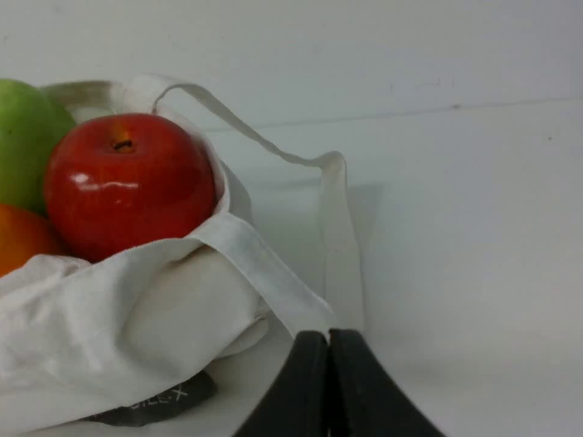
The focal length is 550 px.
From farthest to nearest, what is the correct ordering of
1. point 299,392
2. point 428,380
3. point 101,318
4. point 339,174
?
1. point 339,174
2. point 428,380
3. point 101,318
4. point 299,392

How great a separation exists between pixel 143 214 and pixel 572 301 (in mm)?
252

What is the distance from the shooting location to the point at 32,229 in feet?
0.845

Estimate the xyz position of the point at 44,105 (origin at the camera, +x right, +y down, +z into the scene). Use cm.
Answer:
(-12.9, -5.9, 29.5)

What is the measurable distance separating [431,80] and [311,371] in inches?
18.14

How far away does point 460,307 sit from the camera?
1.090 ft

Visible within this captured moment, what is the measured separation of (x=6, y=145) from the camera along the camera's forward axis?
0.900 feet

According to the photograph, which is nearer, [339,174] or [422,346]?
[422,346]

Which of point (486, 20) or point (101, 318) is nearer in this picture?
point (101, 318)

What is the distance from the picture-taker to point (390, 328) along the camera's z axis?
0.326 metres

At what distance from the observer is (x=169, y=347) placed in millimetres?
225

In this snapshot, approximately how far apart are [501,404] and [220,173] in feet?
0.601

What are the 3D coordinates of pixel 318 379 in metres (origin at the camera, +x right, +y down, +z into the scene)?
(0.005, 0.027, 0.092)

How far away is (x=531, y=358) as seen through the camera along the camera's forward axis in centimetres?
29.6

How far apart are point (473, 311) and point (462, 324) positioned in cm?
1.4

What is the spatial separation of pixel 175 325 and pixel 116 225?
0.058 meters

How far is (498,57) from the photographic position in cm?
49.5

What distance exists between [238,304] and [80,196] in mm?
87

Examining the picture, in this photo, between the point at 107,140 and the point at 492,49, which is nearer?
the point at 107,140

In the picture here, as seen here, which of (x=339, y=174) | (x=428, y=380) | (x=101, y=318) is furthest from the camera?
(x=339, y=174)

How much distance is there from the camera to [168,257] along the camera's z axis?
0.728 feet

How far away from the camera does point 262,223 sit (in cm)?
43.1

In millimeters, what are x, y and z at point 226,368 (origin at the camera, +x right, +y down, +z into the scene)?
(-37, 86, 317)
